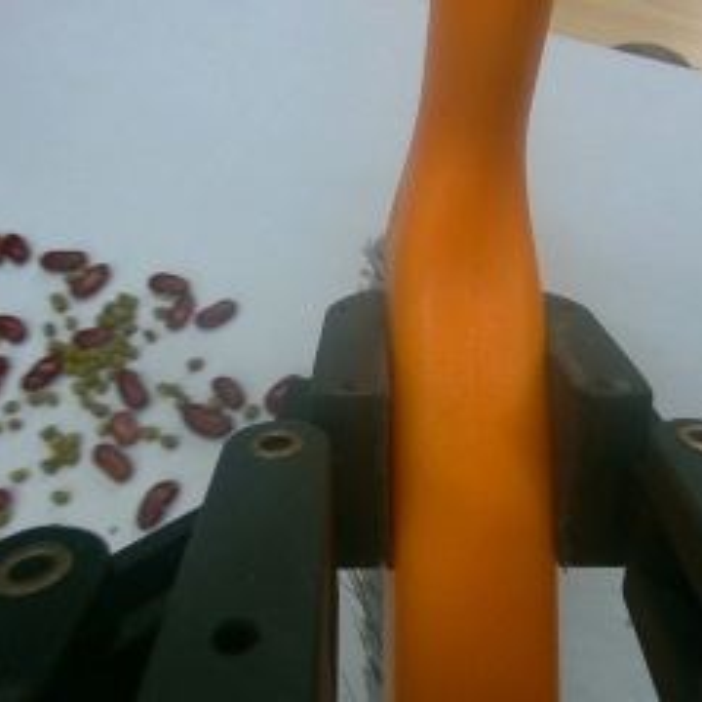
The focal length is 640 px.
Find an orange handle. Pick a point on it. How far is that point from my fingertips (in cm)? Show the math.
Where the fingertips would meet: at (455, 399), depth: about 11.2 cm
Orange handle: at (472, 577), depth: about 7.5 cm
Ahead = object depth - fingertip depth = 7.5 - 11.2 = -3.7 cm
Right of the fingertips: about -0.1 cm
Down from the fingertips: about 1.8 cm
Distance = sqrt(ahead^2 + right^2 + down^2) = sqrt((-3.7)^2 + (-0.1)^2 + 1.8^2) = 4.1 cm
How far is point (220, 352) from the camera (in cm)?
22.1
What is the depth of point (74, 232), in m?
0.251
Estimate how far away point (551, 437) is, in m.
0.081
